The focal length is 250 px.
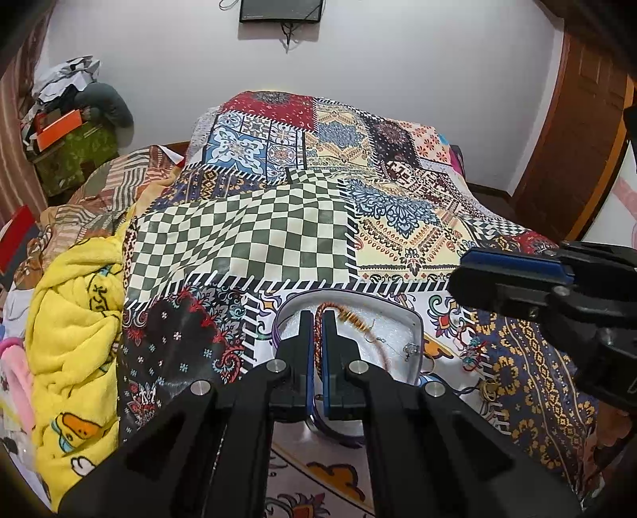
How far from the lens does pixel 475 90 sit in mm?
1086

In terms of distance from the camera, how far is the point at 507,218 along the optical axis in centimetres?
158.2

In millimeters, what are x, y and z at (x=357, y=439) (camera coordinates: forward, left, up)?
(121, -24, -115)

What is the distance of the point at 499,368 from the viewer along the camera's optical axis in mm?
164

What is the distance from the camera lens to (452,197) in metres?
0.521

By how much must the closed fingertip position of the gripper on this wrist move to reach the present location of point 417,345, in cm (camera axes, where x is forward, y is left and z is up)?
(1.9, -6.7, -2.5)

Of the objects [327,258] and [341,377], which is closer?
[341,377]

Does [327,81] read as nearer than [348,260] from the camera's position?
No

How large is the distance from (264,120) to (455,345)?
0.563 metres

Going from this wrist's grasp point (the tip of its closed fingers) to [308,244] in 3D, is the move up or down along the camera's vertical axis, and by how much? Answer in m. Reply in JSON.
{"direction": "up", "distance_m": 0.046}

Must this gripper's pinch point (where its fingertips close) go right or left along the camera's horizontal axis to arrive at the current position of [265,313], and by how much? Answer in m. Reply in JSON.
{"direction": "left", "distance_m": 0.040}

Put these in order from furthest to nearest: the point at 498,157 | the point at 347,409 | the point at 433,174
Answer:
the point at 498,157, the point at 433,174, the point at 347,409

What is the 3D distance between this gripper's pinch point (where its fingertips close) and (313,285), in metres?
0.070

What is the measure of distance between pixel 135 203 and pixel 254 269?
0.375 meters

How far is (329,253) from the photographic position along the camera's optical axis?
0.727 feet

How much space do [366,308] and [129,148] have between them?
1741 mm

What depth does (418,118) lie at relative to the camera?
127.9 centimetres

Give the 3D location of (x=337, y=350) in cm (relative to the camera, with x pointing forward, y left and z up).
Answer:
(9.3, -0.7, -3.7)

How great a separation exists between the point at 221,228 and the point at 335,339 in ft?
0.598

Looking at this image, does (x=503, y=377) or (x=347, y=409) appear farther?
(x=503, y=377)

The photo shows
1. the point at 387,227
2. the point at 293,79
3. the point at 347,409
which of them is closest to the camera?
the point at 347,409

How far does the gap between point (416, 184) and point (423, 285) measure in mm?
395

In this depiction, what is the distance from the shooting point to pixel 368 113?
26.90 inches

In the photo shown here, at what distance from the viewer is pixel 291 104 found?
0.562 m

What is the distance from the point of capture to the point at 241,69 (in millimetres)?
964

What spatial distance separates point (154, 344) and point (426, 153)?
737 millimetres

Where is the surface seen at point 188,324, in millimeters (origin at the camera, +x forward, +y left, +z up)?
(157, 96, -50)
